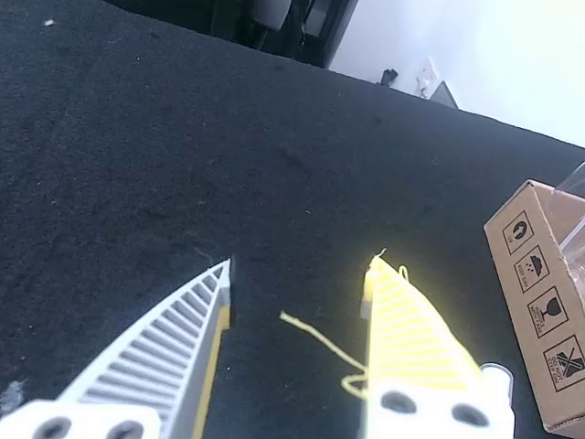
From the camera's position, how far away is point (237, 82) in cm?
35.6

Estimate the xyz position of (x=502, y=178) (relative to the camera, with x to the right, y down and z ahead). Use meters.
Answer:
(0.204, -0.032, 0.385)

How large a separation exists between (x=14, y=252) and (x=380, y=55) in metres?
1.602

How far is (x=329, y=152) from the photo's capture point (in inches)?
13.08

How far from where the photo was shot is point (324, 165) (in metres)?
0.319

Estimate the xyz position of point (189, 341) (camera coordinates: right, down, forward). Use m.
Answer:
(-0.021, 0.029, 0.096)

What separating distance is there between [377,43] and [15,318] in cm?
162.1

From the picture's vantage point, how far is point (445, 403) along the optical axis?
76mm

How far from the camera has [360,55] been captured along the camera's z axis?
1.623 metres

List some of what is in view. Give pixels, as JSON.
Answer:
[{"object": "yellow thread", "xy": [316, 334]}]

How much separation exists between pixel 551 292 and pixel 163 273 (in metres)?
0.224

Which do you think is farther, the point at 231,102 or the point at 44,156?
the point at 231,102

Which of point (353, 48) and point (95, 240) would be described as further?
point (353, 48)

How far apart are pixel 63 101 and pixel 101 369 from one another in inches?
9.63

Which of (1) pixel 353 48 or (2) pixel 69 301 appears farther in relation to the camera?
(1) pixel 353 48

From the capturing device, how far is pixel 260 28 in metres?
0.787

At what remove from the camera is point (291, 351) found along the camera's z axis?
20.9 centimetres

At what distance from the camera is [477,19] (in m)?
1.200
